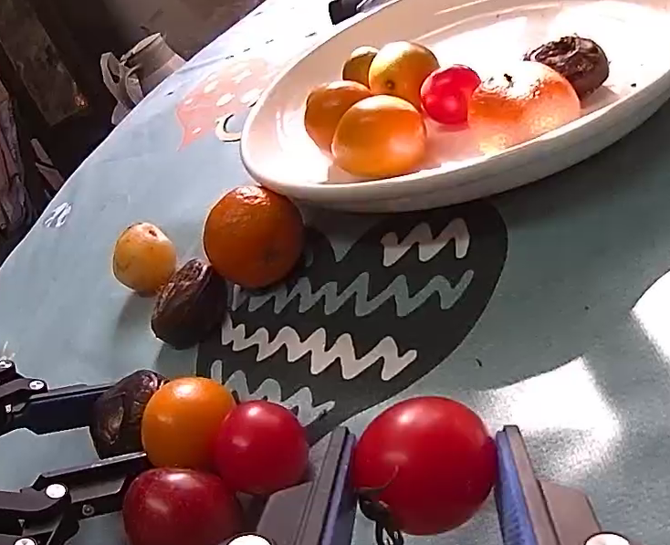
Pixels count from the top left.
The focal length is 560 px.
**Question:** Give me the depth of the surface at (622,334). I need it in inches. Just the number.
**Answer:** 5.8

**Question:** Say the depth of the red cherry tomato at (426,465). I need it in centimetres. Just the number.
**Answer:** 10.5

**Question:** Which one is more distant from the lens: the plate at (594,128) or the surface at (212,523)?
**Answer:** plate at (594,128)

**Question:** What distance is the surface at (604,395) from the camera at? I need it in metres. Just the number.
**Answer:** 0.139

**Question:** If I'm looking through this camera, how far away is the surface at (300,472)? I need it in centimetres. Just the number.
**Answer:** 16.7

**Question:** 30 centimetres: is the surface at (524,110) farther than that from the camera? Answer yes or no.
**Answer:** no

